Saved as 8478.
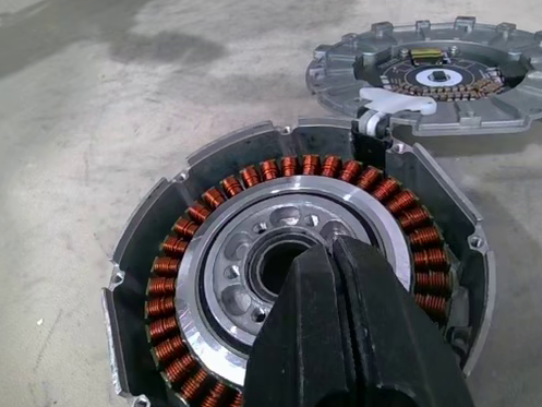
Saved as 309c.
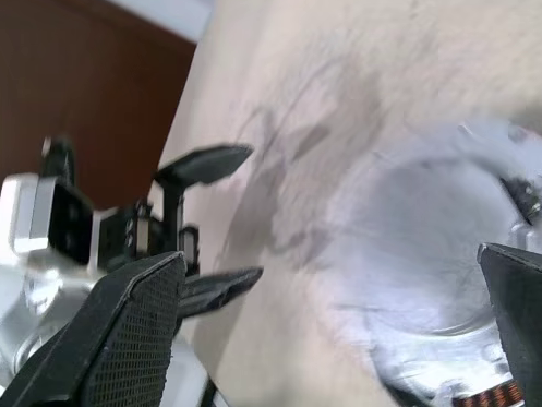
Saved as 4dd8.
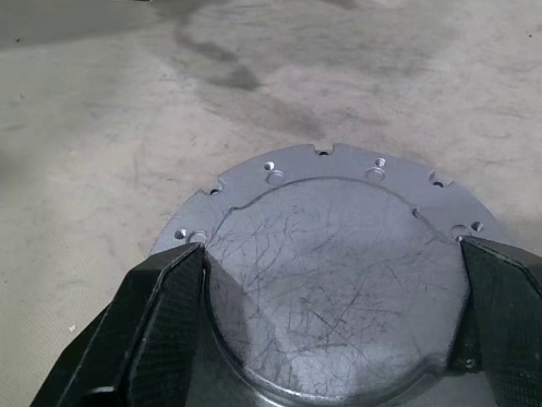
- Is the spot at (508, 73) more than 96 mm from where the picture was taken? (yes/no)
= yes
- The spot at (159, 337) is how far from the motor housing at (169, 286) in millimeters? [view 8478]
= 14
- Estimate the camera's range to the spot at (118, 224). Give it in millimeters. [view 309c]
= 267
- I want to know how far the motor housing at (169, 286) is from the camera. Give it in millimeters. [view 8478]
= 116
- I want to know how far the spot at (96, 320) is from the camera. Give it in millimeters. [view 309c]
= 67
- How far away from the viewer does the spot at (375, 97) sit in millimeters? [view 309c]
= 277
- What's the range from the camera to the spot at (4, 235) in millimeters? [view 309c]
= 229
